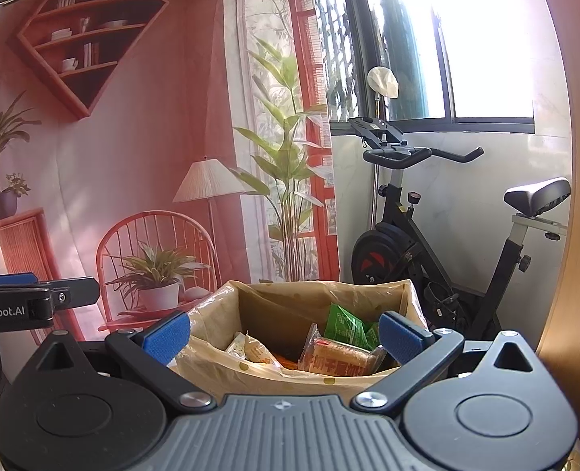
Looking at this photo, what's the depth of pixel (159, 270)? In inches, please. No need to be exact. Roughly 35 in.
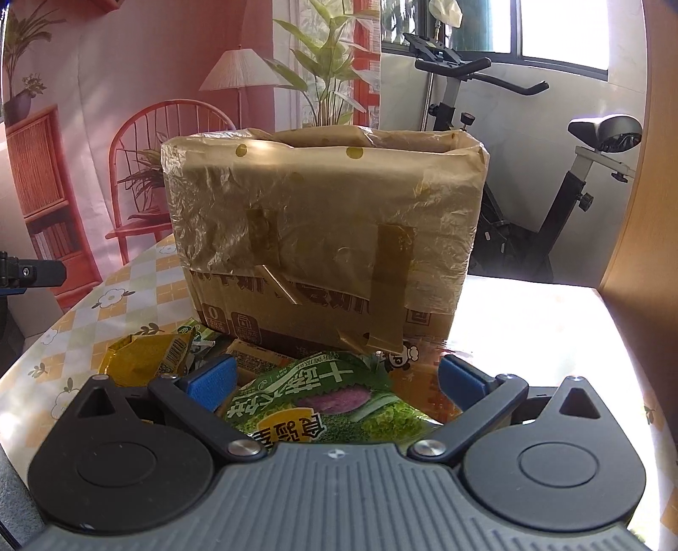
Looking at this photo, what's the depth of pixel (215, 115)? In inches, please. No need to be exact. Roughly 30 in.
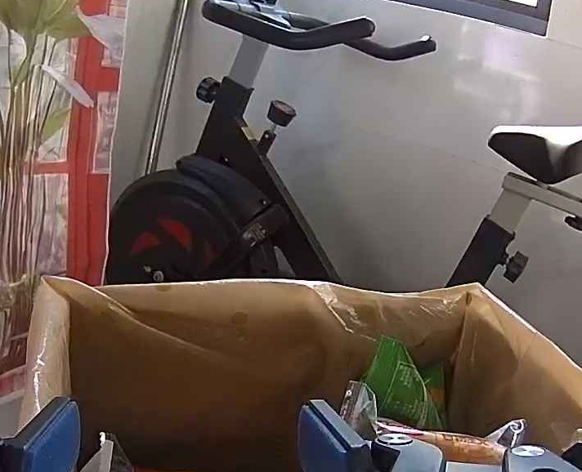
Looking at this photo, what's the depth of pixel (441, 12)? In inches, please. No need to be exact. Roughly 48 in.
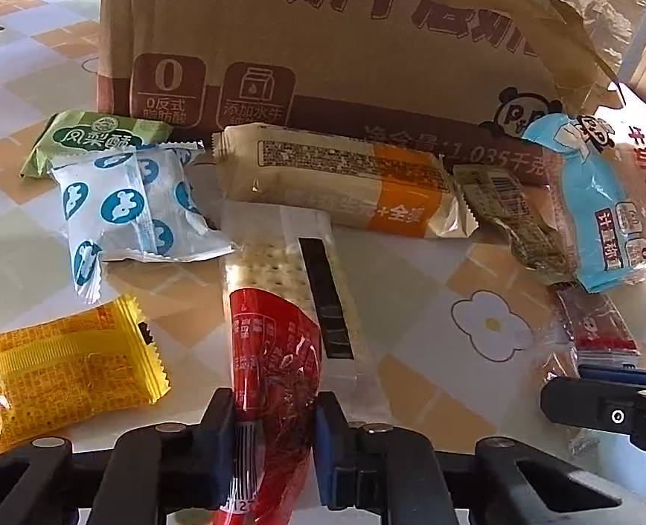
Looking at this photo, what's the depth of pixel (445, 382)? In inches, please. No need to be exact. Roughly 9 in.
